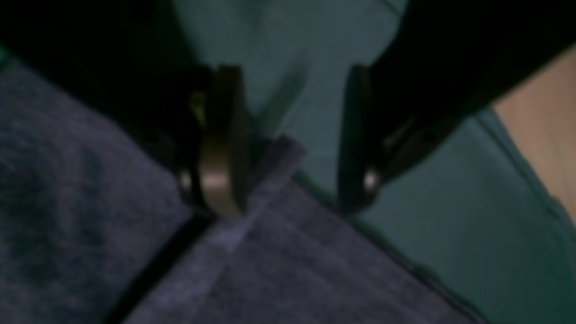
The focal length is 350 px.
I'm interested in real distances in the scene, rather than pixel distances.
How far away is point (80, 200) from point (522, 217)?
32.2 centimetres

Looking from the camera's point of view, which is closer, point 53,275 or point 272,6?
point 53,275

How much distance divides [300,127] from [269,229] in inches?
2.37

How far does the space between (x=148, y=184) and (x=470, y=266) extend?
0.233m

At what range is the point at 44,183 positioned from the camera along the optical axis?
130mm

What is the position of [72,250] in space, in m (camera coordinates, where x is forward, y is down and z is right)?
(0.134, 0.032, -0.079)

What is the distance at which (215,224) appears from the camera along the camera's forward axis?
0.521 feet

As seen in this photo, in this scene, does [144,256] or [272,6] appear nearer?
[144,256]

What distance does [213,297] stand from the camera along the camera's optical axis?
0.534ft

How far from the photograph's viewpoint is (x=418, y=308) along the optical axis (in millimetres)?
231

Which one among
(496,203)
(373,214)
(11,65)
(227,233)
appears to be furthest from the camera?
(496,203)

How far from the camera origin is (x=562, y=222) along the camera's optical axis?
0.333 meters

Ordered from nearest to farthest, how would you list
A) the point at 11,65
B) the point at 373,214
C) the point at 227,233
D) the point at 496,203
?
the point at 11,65 < the point at 227,233 < the point at 373,214 < the point at 496,203

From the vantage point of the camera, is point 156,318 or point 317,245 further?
point 317,245

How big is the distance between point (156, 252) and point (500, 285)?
0.847 feet

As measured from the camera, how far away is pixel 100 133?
140 mm

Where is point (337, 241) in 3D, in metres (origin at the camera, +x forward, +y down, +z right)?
(0.201, 0.046, 0.029)

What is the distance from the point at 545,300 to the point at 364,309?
20.1 cm

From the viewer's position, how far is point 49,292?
131mm

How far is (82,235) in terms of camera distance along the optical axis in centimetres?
13.6

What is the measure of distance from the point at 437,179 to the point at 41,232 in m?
0.232

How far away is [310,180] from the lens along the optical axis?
197 mm

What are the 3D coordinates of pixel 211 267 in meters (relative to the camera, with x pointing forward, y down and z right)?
(0.157, 0.047, -0.034)
